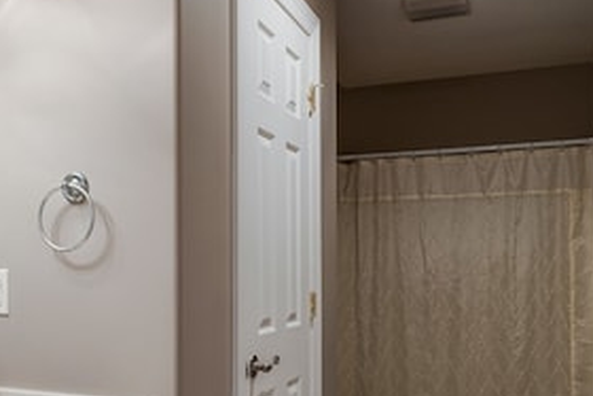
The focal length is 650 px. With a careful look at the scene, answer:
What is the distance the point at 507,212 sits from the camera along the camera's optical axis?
11.7 ft

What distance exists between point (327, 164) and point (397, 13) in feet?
3.30

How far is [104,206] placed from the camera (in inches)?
57.7

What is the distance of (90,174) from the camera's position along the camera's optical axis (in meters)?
1.48

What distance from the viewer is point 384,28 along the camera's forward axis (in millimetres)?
3406

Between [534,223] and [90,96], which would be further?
[534,223]

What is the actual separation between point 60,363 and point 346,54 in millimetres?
2714

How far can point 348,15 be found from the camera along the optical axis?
3.22 m

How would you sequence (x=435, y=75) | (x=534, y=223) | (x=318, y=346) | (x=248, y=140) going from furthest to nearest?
(x=435, y=75)
(x=534, y=223)
(x=318, y=346)
(x=248, y=140)

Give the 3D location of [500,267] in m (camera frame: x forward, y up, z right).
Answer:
(3.53, -0.38, 1.06)

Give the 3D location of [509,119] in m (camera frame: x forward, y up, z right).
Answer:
(4.11, 0.45, 1.25)

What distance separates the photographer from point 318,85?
2.50m

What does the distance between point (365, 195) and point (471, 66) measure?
1023mm

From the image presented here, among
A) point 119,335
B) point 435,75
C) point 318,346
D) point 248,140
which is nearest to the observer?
point 119,335

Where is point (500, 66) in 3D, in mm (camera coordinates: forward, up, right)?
(4054, 754, 1179)

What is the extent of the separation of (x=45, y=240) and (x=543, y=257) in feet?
8.92

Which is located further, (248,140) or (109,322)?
(248,140)

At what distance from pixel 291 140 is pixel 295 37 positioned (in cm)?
36

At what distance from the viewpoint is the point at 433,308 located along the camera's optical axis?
3589 mm

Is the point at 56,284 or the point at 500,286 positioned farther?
the point at 500,286

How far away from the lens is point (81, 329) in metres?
1.46

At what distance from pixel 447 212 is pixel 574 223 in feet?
2.01

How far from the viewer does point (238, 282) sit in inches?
68.2
